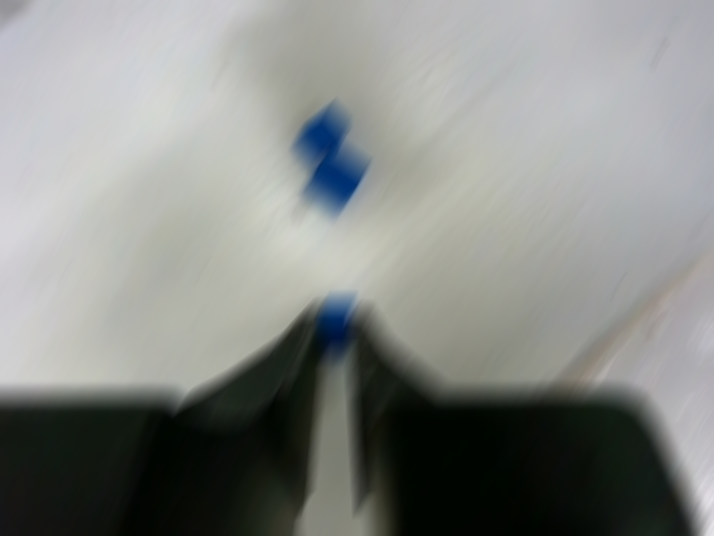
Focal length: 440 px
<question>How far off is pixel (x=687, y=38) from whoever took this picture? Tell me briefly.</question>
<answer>Maybe 6.6 inches.</answer>
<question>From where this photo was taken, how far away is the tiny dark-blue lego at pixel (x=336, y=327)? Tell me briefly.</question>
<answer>I'd estimate 5.7 inches.</answer>
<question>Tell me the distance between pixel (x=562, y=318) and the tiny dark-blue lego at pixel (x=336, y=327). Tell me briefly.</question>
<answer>It's about 3.3 inches.</answer>
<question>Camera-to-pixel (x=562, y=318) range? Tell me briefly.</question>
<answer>Maybe 6.2 inches.</answer>
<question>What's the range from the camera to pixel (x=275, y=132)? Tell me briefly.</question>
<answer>About 6.4 inches.</answer>
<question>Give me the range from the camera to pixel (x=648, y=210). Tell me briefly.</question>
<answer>Roughly 6.4 inches from the viewpoint.</answer>
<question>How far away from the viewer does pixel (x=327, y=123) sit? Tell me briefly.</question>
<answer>It's about 6.1 inches away.</answer>
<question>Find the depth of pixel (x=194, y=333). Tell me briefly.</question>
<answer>Depth: 6.1 inches.</answer>
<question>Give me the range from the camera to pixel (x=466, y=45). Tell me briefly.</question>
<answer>About 6.6 inches from the camera.</answer>
